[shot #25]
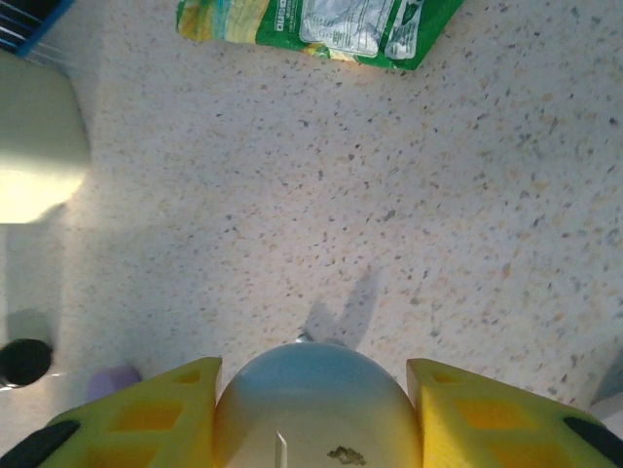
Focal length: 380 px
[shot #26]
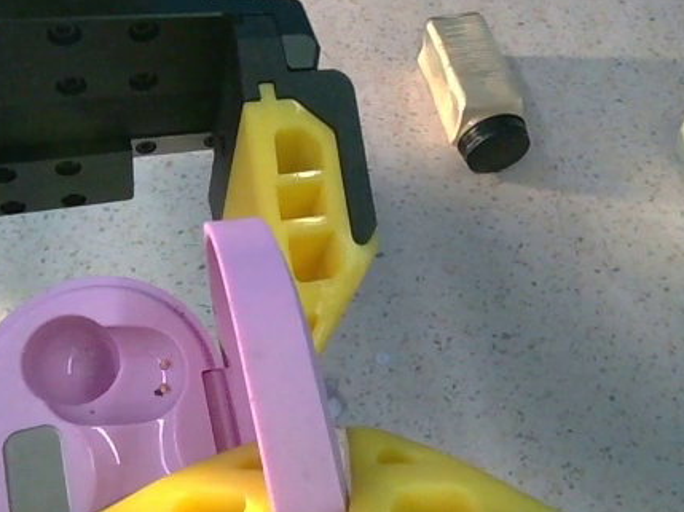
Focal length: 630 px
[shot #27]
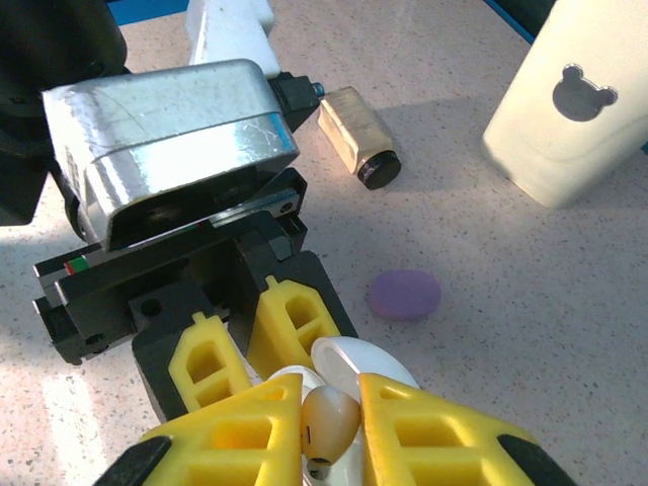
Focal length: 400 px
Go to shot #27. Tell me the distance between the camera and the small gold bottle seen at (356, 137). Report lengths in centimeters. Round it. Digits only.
38

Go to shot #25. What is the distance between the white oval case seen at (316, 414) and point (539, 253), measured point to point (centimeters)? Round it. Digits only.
13

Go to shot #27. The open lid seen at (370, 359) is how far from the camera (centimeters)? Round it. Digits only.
11

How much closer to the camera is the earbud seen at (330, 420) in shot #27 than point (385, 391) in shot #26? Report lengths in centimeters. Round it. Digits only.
25

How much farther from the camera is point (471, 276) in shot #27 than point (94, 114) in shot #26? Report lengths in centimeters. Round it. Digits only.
22

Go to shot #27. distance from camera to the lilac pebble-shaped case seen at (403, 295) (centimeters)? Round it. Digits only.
33

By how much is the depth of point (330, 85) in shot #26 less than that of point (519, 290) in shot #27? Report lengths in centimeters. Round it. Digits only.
23

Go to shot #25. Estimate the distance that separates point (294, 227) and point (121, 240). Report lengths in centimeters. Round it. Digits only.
17

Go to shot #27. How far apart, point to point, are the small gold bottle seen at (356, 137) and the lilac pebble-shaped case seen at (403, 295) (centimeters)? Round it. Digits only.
16

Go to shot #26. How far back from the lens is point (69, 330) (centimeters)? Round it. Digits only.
11

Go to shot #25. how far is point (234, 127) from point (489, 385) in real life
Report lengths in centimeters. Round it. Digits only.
22

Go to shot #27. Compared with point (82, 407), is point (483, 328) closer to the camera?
No

